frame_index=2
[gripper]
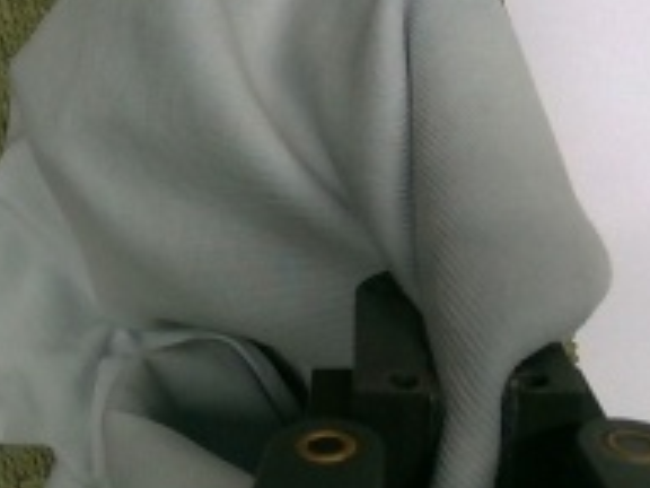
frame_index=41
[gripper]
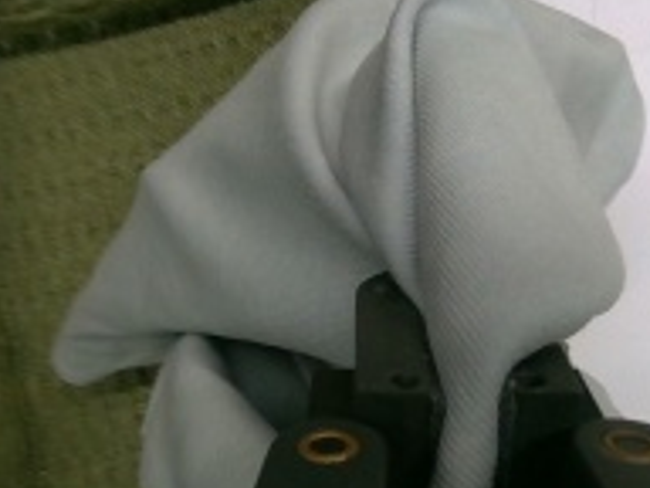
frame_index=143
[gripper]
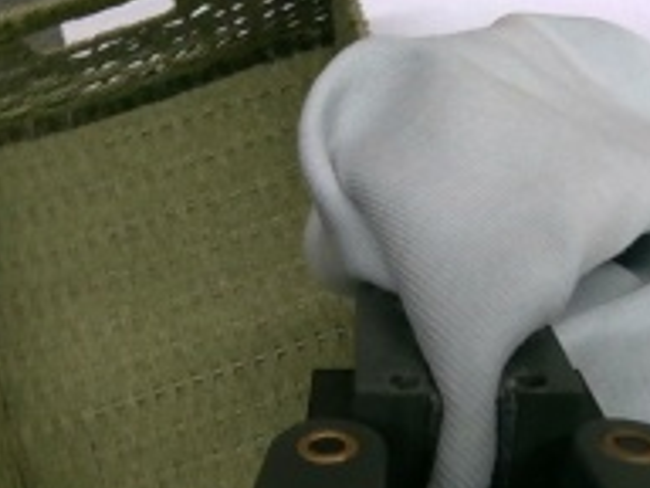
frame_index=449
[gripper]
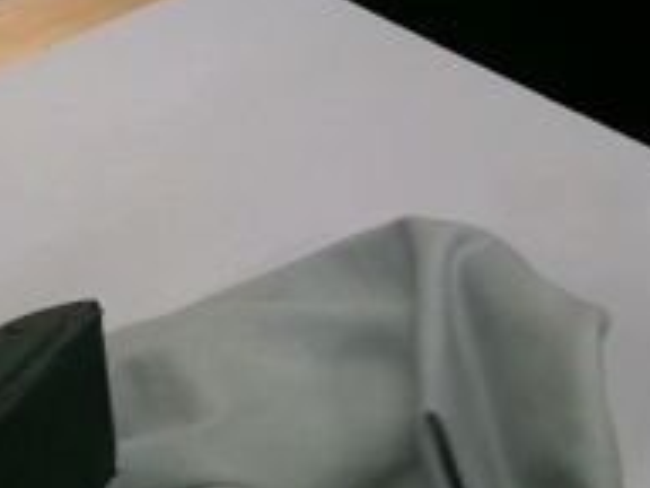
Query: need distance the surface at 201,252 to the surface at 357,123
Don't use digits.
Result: Six inches
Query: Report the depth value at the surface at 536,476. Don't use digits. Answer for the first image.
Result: Three inches
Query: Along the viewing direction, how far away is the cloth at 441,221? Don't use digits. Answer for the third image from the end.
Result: Four inches
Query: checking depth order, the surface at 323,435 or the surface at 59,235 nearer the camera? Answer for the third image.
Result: The surface at 323,435
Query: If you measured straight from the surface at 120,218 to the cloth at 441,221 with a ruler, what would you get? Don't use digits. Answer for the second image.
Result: Thirteen inches
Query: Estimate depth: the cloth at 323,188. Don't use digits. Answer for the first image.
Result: Five inches
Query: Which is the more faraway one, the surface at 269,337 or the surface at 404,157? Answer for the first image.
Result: The surface at 269,337
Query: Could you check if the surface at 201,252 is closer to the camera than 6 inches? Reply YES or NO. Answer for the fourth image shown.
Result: NO
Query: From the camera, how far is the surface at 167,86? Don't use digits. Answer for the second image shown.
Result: Sixteen inches
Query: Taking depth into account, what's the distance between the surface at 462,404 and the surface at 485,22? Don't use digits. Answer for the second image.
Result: Two inches
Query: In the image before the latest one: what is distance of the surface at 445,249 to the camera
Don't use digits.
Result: Four inches
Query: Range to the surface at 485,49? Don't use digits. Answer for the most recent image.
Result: Thirty-five inches
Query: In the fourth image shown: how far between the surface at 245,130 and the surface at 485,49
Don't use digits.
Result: Twenty-two inches
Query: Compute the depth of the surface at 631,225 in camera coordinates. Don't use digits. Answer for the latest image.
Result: Sixteen inches
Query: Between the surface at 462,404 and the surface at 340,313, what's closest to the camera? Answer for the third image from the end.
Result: The surface at 462,404
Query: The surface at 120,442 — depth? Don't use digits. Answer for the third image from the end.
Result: Fifteen inches
